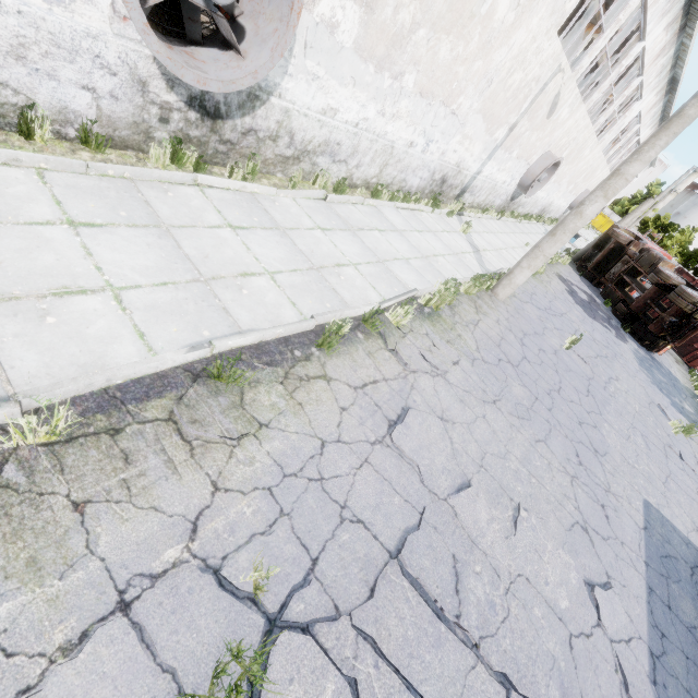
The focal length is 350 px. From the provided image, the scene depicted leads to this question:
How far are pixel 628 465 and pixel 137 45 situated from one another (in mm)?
10654

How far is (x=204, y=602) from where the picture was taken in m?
2.30

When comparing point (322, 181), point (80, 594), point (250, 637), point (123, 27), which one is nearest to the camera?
point (80, 594)

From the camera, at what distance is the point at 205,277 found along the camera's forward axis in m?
4.30

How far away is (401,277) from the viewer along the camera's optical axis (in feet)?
23.5

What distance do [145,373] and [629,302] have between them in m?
21.4

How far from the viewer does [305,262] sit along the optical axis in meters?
5.73

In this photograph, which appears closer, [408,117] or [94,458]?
[94,458]

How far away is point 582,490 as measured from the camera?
18.4 ft

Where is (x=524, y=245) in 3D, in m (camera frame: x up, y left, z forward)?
(4.95, -8.41, 16.77)

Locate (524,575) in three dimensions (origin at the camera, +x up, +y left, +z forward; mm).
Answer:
(-2509, -1941, 3869)

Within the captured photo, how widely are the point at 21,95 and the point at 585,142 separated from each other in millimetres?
24434

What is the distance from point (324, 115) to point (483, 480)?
712 centimetres

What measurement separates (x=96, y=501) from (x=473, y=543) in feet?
11.7

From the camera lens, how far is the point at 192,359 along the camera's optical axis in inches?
135

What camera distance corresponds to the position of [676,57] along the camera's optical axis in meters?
18.1

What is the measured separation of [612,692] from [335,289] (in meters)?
5.67

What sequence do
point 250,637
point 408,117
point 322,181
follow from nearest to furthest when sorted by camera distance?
1. point 250,637
2. point 322,181
3. point 408,117

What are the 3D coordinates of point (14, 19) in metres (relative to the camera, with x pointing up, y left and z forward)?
(3.37, 3.42, 3.57)

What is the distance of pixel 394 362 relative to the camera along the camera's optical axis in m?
5.19

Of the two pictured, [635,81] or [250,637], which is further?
[635,81]

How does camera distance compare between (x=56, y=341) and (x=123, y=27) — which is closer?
(x=56, y=341)

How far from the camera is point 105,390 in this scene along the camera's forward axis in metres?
2.87
